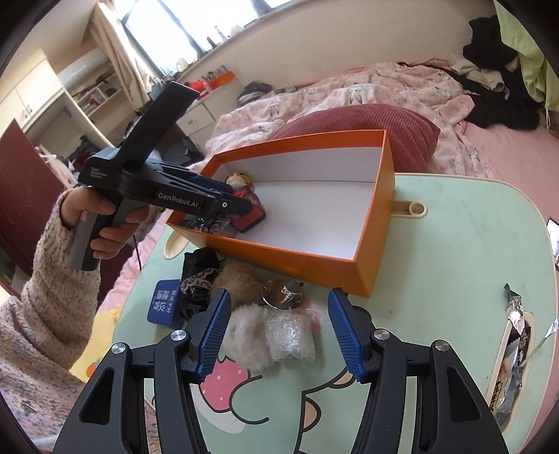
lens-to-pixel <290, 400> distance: 13.2 cm
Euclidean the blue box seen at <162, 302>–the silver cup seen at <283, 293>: 17.4 cm
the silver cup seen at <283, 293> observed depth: 17.8 cm
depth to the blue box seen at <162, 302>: 24.3 cm
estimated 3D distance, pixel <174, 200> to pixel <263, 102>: 88.2 cm
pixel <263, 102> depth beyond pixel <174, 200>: 67.0 cm
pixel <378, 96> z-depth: 43.2 cm
